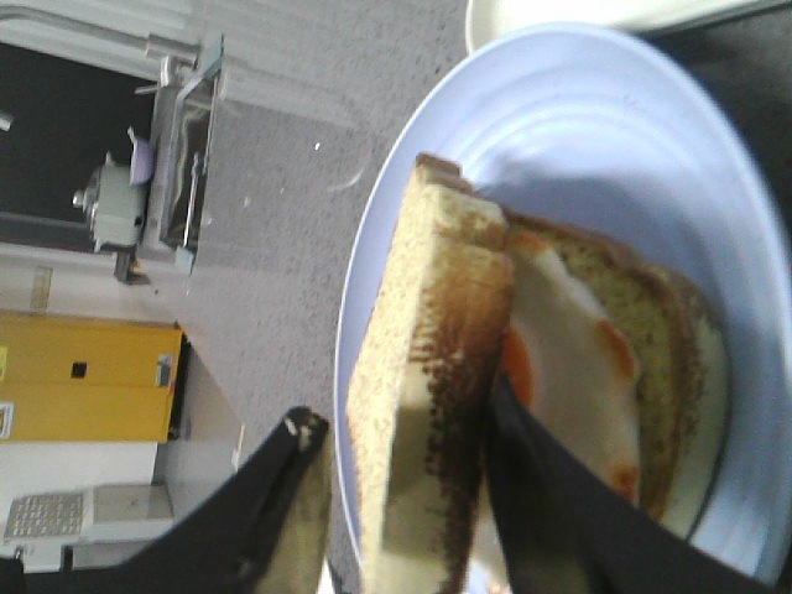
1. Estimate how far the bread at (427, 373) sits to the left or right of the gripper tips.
Right 0.3 cm.
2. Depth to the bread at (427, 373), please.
10.5 cm.
